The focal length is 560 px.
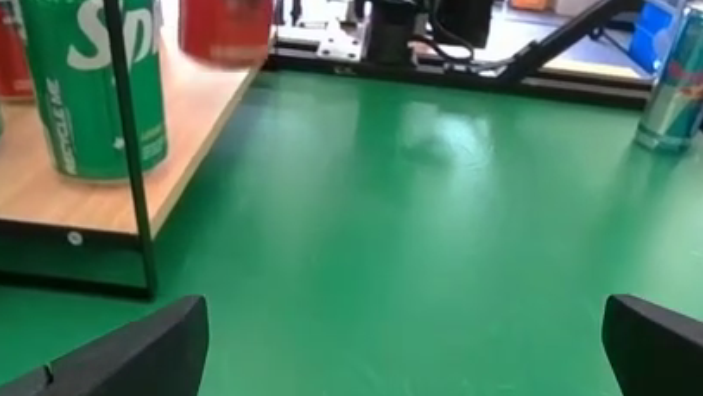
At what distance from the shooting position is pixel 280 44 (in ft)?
2.179

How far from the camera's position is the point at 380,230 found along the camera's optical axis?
0.392 meters

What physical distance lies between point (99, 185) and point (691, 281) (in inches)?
15.22

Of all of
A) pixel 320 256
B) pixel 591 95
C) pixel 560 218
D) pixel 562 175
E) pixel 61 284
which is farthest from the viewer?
pixel 591 95

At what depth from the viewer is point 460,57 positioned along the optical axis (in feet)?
2.210

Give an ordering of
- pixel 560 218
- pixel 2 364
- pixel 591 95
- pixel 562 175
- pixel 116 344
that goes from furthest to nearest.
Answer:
pixel 591 95, pixel 562 175, pixel 560 218, pixel 2 364, pixel 116 344

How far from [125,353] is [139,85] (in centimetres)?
24.4

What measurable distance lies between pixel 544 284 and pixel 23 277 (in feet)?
1.033

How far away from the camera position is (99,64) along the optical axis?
27.6 centimetres

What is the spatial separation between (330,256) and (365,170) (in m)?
0.120

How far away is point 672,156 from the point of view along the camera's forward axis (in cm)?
54.8

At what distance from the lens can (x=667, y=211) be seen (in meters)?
0.453

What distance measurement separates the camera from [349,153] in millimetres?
488

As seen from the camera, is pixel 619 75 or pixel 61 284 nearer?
pixel 61 284

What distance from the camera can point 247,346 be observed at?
291 millimetres

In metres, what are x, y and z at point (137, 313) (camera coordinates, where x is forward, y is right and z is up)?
(0.302, -0.117, -0.063)

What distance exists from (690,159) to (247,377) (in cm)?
48.7

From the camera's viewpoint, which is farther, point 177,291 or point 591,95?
point 591,95

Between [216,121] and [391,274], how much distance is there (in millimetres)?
173

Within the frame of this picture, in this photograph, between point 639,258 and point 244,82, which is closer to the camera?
point 639,258

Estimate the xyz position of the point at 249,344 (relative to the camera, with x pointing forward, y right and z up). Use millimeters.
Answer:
(292, -54, -78)

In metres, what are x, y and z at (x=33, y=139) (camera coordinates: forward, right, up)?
(0.357, -0.202, 0.037)

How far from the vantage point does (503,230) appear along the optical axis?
0.407 meters
